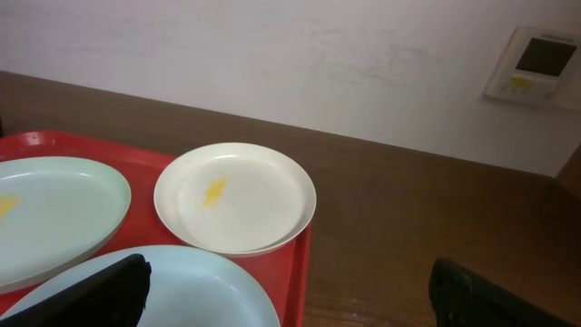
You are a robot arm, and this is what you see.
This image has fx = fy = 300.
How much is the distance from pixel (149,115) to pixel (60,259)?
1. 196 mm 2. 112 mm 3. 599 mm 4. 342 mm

4. 342 mm

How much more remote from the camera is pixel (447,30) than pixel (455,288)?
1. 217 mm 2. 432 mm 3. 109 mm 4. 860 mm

2. 432 mm

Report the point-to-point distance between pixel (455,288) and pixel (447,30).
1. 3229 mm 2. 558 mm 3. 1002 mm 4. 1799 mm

2. 558 mm

